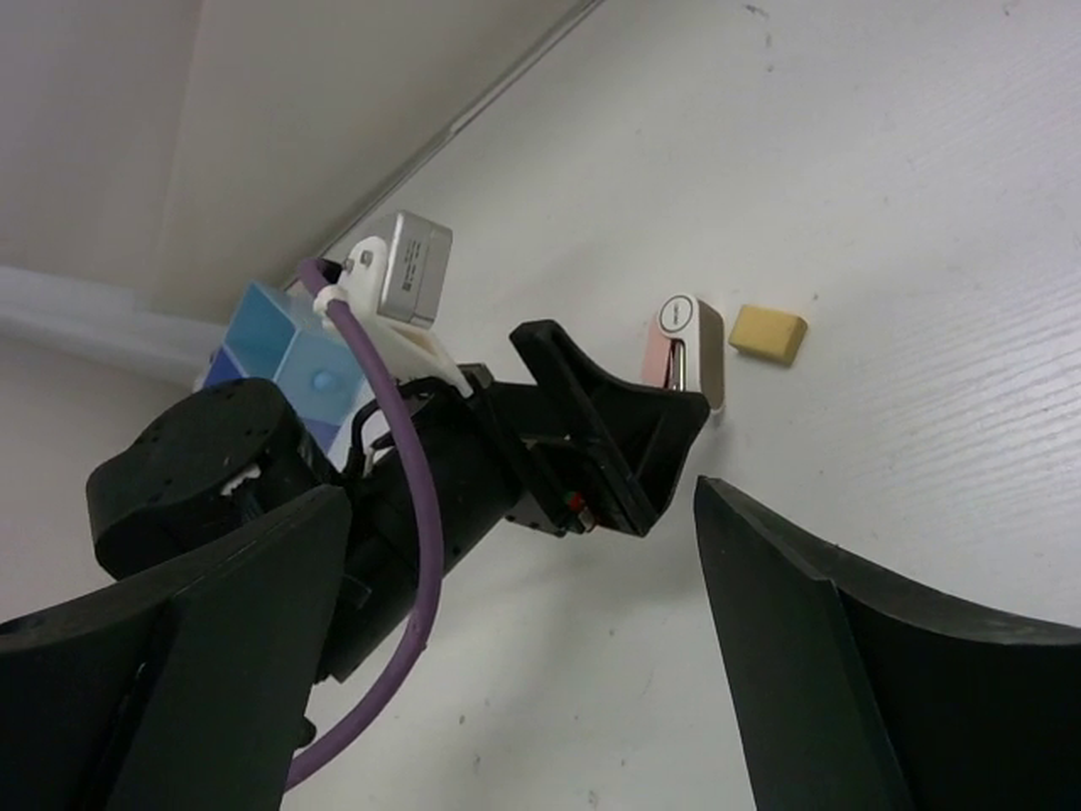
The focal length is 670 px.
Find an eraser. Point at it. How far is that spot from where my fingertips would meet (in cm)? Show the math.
Where the fingertips would meet: at (520, 496), depth ≈ 14.9 cm
Eraser: at (767, 333), depth ≈ 32.7 cm
Forward = object depth - fingertip depth = 32.7 - 14.9 = 17.8 cm
Right of the fingertips ≈ 11.5 cm
Down from the fingertips ≈ -5.7 cm
Distance = √(forward² + right² + down²) = √(17.8² + 11.5² + (-5.7)²) = 21.9 cm
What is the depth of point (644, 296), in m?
0.405
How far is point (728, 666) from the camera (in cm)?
12.6
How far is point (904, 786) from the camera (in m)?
0.068
